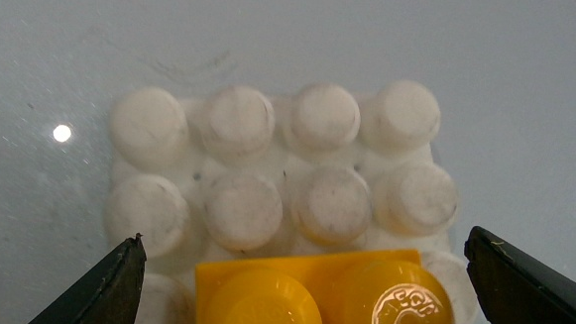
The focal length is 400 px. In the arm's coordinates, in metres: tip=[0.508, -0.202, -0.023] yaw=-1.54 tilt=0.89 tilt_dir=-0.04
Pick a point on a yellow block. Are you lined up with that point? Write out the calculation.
Yellow block: at (323, 317)
Spot straight below the gripper: (272, 248)
Gap right in the picture ≈ 0.008 m
Gap up in the picture ≈ -0.020 m
Picture right, in the arm's axes = (cos(yaw), sin(yaw)) = (cos(-1.54), sin(-1.54)) = (0.031, -1.000)
Picture up, in the arm's axes = (-sin(yaw), cos(yaw)) = (1.000, 0.031)
Move = gap right × picture right + gap up × picture up = 0.008 × (0.031, -1.000) + (-0.020) × (1.000, 0.031) = (-0.020, -0.009) m
Goal = tip + move = (0.508, -0.202) + (-0.020, -0.009) = (0.488, -0.211) m
Length of the move = √((-0.020)² + (-0.009)²) = 0.022 m
Lined up (within 0.02 m)? 0.022 ≥ 0.02, so no
